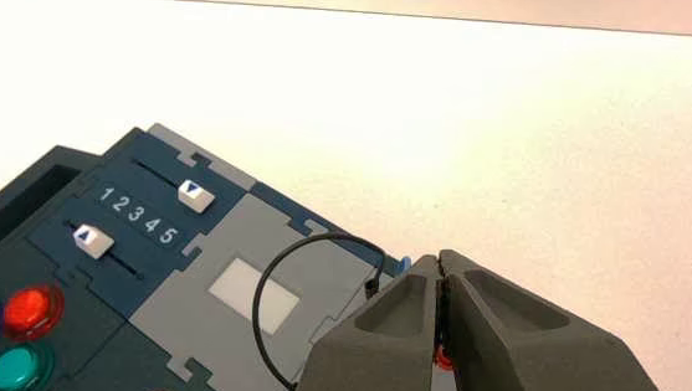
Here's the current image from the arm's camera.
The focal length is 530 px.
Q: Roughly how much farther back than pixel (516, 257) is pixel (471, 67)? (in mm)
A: Along the optical axis, pixel (471, 67) is offset behind pixel (516, 257) by 110 mm.
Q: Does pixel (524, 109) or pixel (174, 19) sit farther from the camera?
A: Of pixel (524, 109) and pixel (174, 19), the more remote from the camera is pixel (174, 19).
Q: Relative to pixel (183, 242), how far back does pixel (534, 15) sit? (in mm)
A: The depth gap between pixel (183, 242) and the farther pixel (534, 15) is 169 mm.
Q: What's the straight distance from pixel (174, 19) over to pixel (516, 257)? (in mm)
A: The real-world distance between pixel (174, 19) and pixel (516, 257) is approximately 433 mm.
